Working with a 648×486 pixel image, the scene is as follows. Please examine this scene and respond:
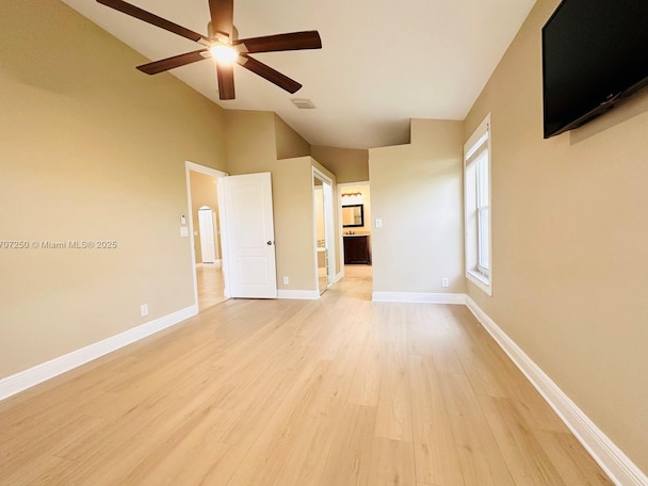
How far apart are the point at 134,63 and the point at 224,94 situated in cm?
143

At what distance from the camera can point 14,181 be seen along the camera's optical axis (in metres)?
2.01

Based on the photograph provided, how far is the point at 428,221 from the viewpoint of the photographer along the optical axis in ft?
12.9

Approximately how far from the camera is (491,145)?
104 inches

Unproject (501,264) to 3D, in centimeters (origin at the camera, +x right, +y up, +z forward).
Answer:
(161, -20, 249)

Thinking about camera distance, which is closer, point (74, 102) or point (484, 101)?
point (74, 102)

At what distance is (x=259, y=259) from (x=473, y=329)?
3.17m

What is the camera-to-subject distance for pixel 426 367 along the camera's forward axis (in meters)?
2.16

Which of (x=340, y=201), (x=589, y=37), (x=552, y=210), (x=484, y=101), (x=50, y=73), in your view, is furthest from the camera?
(x=340, y=201)

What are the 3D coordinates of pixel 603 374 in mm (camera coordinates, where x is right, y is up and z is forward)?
(1295, -610, 1269)

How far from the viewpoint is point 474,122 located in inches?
127

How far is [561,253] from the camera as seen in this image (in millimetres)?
1599

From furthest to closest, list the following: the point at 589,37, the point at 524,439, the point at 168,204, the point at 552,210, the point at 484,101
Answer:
the point at 168,204
the point at 484,101
the point at 552,210
the point at 524,439
the point at 589,37

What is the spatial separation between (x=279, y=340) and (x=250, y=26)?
116 inches

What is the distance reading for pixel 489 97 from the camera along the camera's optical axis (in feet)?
8.77

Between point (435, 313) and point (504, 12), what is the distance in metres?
2.95

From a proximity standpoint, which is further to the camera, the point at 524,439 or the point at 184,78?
the point at 184,78

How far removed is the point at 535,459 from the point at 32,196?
3.67 metres

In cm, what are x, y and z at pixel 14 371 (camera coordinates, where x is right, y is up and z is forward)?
(-230, -95, 197)

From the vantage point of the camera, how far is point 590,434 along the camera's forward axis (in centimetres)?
132

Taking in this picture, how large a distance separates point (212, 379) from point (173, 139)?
2.99 m

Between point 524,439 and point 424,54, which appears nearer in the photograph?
point 524,439

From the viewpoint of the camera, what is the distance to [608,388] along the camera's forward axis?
124 cm
